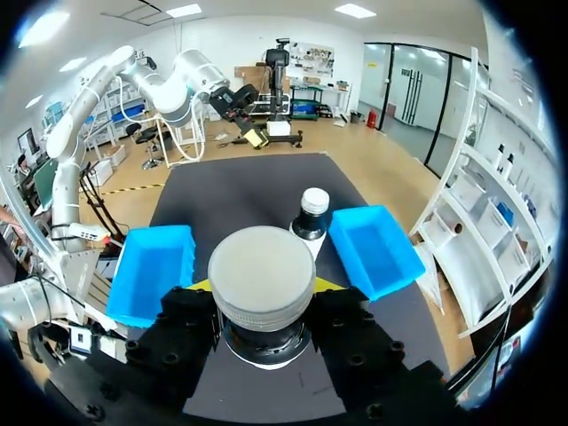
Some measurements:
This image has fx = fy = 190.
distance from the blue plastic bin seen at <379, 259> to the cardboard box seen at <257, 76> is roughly 400 cm
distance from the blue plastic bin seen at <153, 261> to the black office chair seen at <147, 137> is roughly 232 cm
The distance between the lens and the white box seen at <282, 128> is 246 cm.
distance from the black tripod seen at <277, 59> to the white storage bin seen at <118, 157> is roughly 279 cm
